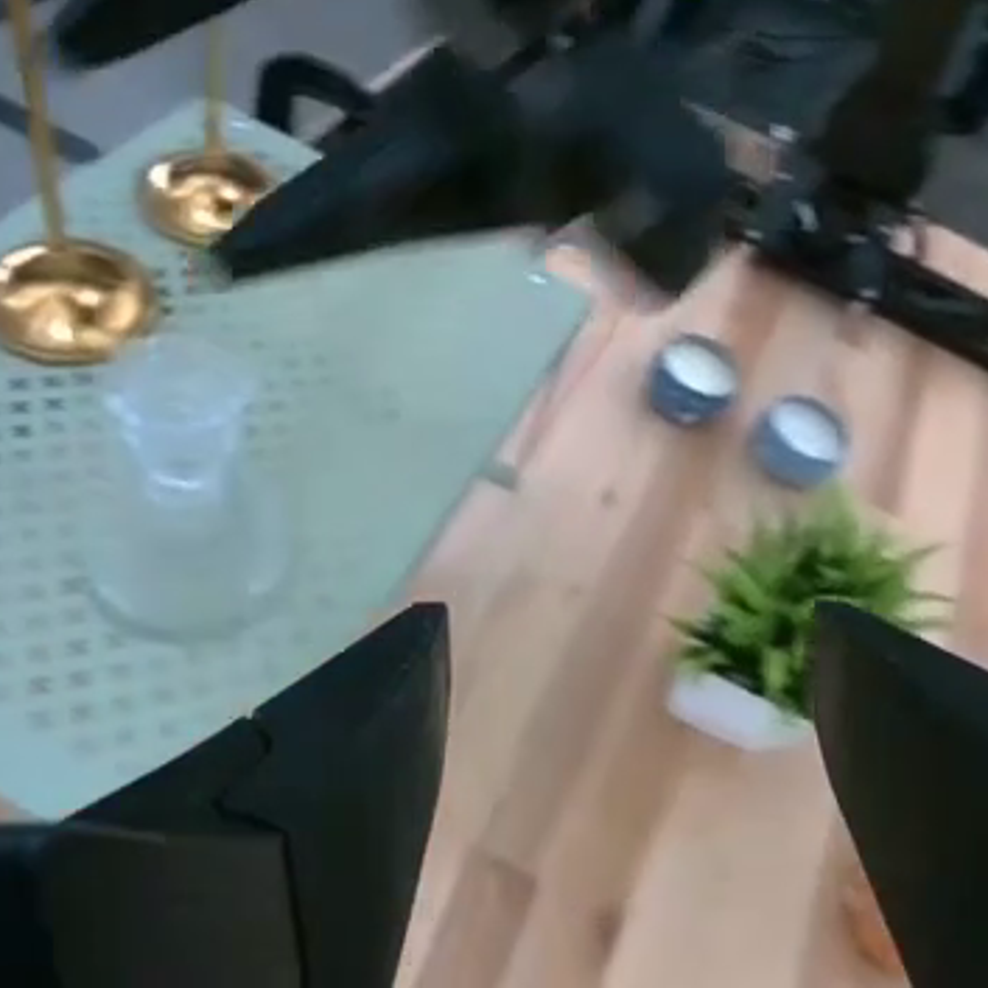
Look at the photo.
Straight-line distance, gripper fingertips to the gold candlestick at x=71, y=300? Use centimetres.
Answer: 32.5
